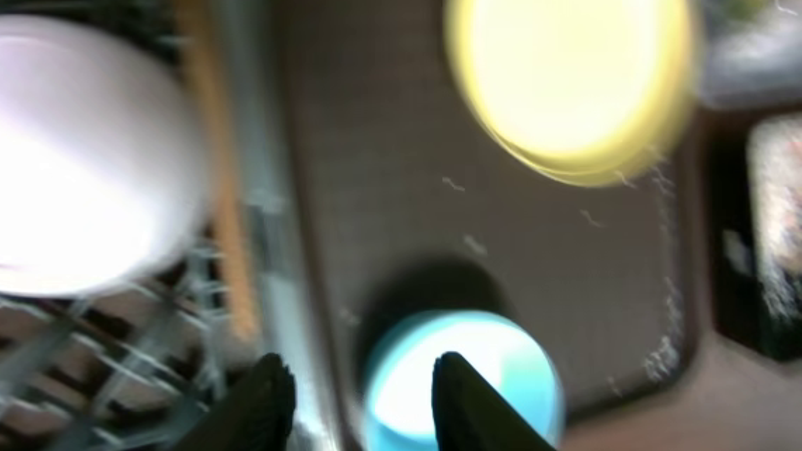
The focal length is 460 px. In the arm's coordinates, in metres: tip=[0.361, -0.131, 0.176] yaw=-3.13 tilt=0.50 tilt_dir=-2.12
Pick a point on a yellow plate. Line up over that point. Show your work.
Yellow plate: at (572, 41)
Where the gripper would land: (291, 293)
Gap right in the picture ≈ 0.204 m
Gap up in the picture ≈ 0.148 m
Picture right, in the arm's axes = (cos(yaw), sin(yaw)) = (cos(-3.13), sin(-3.13)) = (-1.000, -0.012)
Picture up, in the arm's axes = (-sin(yaw), cos(yaw)) = (0.012, -1.000)
Move = gap right * picture right + gap up * picture up = 0.204 * (-1.000, -0.012) + 0.148 * (0.012, -1.000) = (-0.202, -0.150) m
Target = tip + move = (0.361, -0.131) + (-0.202, -0.150) = (0.159, -0.281) m
Distance to move = sqrt((-0.202)^2 + (-0.150)^2) = 0.252 m
Lined up already (within 0.02 m)? 0.252 >= 0.02, so no
